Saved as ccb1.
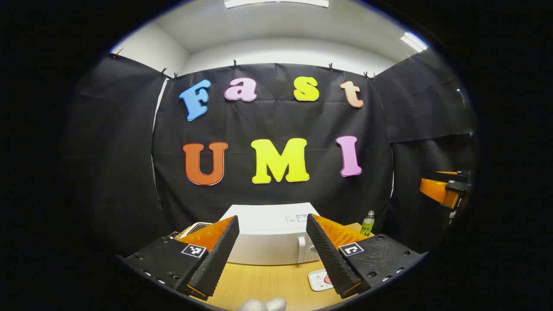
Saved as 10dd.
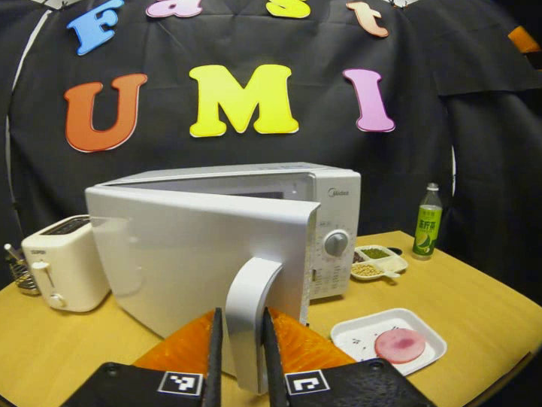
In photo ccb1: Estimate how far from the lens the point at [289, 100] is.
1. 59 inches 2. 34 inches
2
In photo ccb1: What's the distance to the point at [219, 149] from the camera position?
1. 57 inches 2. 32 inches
2
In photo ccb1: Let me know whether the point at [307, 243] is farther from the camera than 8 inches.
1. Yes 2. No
1
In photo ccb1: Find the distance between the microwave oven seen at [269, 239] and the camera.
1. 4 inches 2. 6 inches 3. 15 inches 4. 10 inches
3
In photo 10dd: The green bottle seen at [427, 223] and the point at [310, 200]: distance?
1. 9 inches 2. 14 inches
2
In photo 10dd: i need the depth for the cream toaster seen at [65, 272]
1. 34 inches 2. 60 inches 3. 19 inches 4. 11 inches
4
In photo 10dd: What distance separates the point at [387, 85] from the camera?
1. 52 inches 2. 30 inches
2
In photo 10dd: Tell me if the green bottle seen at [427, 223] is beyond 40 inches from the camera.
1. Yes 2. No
2
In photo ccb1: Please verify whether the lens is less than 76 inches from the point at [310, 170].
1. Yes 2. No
1
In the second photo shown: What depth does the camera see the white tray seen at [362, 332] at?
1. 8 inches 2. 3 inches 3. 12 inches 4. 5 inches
3
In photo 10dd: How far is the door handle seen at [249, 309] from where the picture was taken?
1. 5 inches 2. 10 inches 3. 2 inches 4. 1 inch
1
